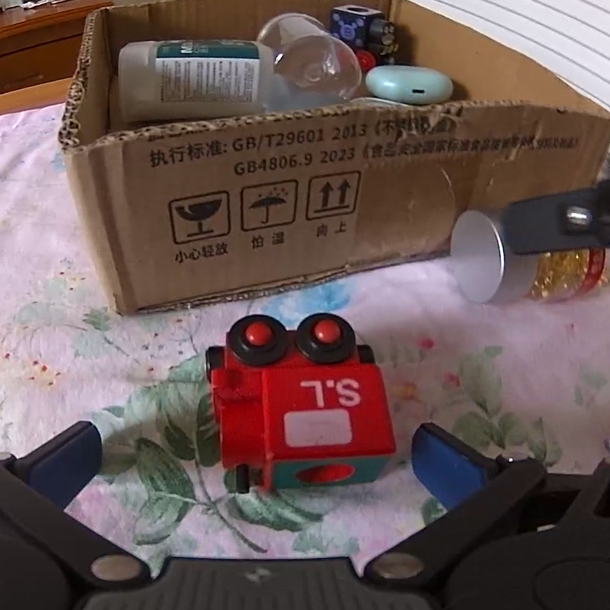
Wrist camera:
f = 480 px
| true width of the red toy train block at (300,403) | 0.050 metres. |
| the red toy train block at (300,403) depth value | 0.132 metres. |
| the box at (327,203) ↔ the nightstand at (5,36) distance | 1.001 metres. |
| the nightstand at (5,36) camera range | 0.789 metres. |
